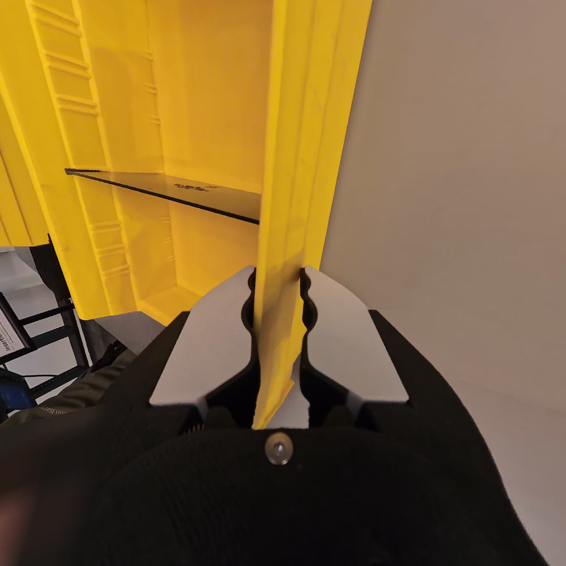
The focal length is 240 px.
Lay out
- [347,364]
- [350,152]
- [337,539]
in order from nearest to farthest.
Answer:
[337,539] → [347,364] → [350,152]

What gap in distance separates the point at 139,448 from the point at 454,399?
7.9 centimetres

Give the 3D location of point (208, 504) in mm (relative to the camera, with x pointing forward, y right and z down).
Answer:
(43, -13, 40)

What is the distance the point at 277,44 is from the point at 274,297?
0.095m

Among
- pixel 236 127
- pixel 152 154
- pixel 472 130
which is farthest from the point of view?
pixel 152 154

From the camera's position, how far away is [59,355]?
2.540 meters

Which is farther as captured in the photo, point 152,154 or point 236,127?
point 152,154

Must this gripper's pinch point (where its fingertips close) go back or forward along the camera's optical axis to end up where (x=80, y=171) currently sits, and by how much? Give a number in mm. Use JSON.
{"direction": "forward", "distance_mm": 40}

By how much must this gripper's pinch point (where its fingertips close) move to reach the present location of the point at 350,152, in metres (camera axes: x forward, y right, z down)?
(0.008, 0.045, -0.077)

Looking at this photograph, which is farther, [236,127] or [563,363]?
[236,127]

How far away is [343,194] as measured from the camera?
16.4 centimetres

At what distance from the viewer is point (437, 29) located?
116mm

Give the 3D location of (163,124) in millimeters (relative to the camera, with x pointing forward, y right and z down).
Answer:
(215, -109, -144)

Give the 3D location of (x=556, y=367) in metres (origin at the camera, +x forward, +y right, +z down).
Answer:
(0.133, 0.154, 0.047)

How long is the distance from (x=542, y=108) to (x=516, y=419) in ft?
0.574

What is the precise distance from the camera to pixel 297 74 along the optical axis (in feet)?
0.284

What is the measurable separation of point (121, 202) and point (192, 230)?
65mm

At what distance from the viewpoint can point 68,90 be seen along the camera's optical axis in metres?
0.173

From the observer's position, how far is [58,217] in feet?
0.632

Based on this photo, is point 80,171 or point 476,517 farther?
point 80,171

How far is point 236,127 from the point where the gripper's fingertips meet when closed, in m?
0.122

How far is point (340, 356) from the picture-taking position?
0.076m

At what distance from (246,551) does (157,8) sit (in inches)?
11.94

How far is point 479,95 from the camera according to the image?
11.5cm

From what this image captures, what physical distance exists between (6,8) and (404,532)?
0.974ft

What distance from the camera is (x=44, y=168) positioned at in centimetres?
17.8

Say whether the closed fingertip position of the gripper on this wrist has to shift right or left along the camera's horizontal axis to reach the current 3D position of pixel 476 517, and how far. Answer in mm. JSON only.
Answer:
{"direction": "right", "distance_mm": 35}
